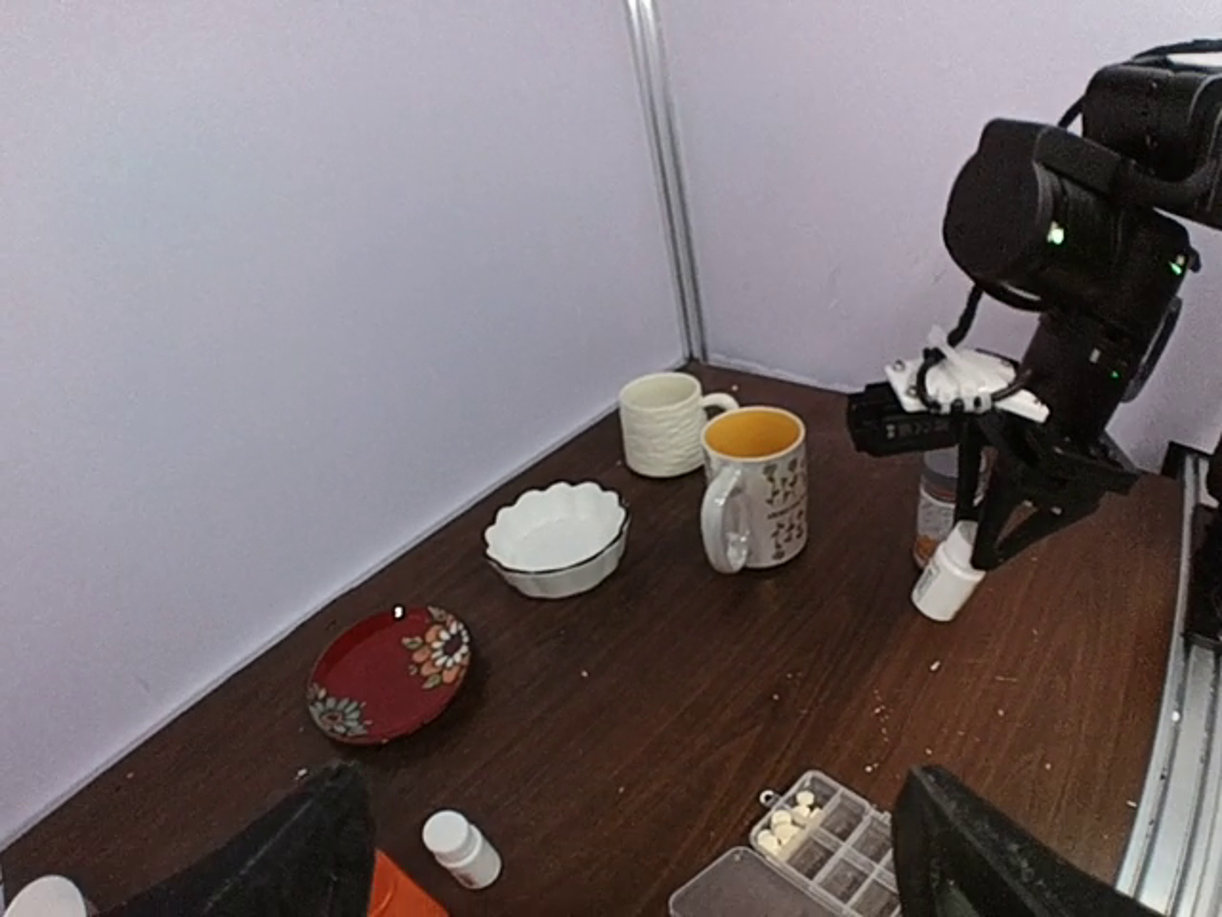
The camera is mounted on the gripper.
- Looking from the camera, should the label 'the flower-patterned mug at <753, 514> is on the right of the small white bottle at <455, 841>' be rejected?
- No.
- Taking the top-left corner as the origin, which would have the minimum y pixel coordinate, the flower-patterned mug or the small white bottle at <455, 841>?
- The flower-patterned mug.
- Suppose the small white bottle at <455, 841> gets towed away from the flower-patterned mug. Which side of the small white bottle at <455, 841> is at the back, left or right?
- Right.
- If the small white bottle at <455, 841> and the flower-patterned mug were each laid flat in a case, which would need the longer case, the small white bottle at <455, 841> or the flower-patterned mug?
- The flower-patterned mug.
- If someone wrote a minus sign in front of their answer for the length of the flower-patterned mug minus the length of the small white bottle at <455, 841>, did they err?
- Yes.
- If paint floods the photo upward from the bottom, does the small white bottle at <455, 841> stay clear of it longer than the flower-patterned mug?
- No.
